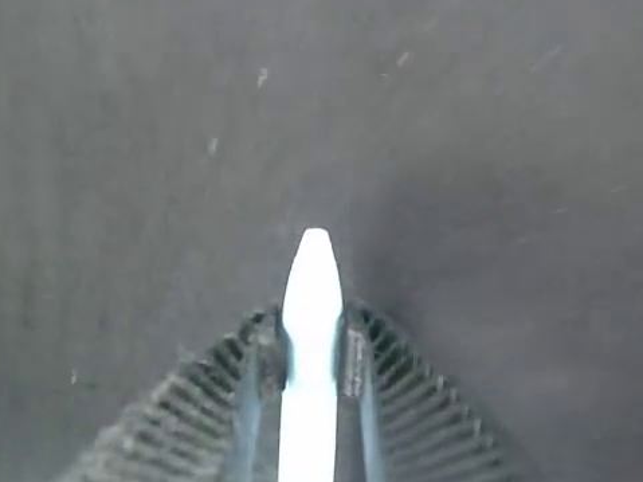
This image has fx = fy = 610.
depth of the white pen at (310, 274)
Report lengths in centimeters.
12.4 cm
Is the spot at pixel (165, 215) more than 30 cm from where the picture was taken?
no
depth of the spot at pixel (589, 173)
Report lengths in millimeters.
134 mm
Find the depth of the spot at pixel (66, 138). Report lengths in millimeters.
138 mm
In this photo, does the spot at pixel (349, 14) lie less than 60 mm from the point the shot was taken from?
no
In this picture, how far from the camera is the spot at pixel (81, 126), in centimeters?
13.7 cm
